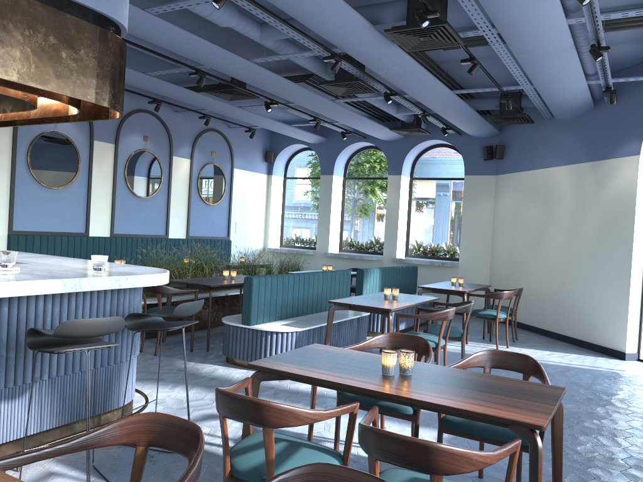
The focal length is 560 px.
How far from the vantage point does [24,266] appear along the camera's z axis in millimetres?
3760

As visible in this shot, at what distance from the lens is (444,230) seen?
1140 cm

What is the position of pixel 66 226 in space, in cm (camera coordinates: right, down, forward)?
(-391, -23, 852)

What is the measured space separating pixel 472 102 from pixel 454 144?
1.79m

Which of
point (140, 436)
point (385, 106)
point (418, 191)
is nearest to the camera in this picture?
point (140, 436)

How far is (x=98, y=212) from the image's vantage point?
900 centimetres

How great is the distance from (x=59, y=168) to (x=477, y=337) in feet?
22.2

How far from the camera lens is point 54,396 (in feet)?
11.2

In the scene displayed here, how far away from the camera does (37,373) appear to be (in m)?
3.30

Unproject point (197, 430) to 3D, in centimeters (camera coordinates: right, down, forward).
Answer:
(-41, 62, 183)

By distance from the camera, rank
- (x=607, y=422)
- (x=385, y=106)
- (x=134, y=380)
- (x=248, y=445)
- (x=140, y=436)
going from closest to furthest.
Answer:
(x=140, y=436) < (x=248, y=445) < (x=134, y=380) < (x=607, y=422) < (x=385, y=106)

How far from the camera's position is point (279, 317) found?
6.07 m

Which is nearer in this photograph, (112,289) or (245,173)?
(112,289)

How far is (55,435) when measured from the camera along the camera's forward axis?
11.3ft

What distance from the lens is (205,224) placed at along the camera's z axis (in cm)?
1122

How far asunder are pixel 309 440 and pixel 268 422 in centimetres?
139

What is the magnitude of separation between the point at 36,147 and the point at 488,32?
6326mm

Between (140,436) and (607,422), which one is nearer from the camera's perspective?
(140,436)

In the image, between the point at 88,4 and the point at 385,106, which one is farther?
the point at 385,106

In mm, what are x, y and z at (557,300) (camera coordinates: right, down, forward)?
(3643, 924, 8580)

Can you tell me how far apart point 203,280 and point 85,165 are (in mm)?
3325

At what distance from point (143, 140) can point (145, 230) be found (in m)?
1.57

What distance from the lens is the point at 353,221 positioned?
490 inches
